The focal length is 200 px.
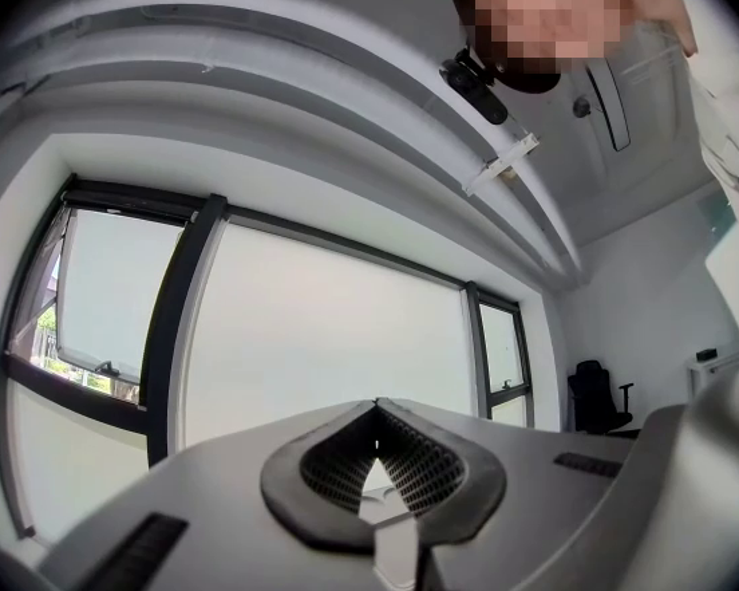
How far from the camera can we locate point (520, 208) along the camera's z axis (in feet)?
3.322

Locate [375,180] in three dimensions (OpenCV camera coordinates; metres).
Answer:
(0.027, -0.533, 0.866)

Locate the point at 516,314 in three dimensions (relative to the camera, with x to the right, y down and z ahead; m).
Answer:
(1.518, 0.185, 1.816)

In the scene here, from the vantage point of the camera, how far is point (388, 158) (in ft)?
2.803

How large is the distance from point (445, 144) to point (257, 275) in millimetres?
977

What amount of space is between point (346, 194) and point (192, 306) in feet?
2.377

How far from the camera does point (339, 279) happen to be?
0.997 m

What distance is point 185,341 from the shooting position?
0.560m

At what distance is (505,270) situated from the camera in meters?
1.320

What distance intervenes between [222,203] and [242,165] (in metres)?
0.227

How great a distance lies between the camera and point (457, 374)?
119.3 cm

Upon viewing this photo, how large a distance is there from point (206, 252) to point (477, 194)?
1.318 metres

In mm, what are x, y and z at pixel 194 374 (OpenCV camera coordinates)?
(-630, 278, 564)

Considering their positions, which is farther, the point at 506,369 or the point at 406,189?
the point at 506,369

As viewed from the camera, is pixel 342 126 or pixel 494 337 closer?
pixel 342 126

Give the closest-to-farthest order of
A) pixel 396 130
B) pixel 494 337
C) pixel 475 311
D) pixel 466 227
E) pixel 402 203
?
pixel 396 130, pixel 402 203, pixel 466 227, pixel 475 311, pixel 494 337

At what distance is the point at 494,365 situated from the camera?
4.574 ft

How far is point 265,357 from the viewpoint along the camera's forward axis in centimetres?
71.6

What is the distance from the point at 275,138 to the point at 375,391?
3.874 ft

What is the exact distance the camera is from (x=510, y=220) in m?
1.095

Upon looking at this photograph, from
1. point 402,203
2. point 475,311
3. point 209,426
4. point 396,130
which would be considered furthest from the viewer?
point 475,311

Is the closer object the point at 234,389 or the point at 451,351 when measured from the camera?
the point at 234,389

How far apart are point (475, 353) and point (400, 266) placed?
810 mm
